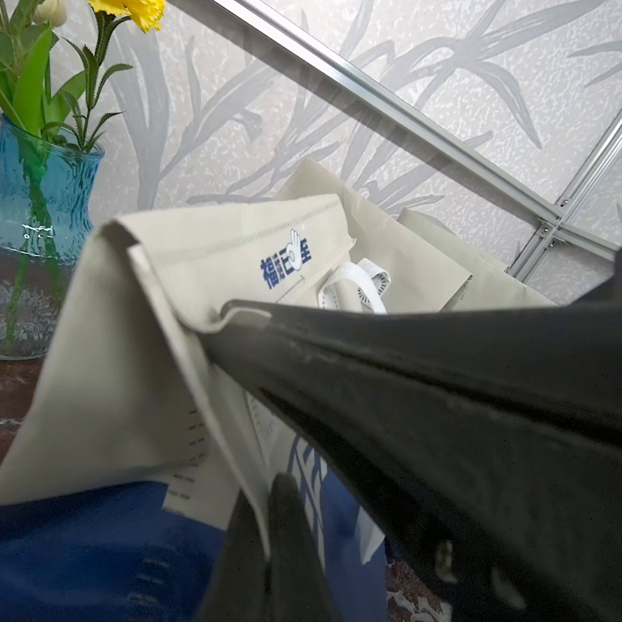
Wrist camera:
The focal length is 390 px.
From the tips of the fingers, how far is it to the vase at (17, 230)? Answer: Looks like 33.1 centimeters.
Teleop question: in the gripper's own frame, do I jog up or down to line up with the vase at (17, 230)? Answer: Go down.
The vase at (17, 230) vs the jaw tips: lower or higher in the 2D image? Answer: The vase at (17, 230) is higher in the 2D image.
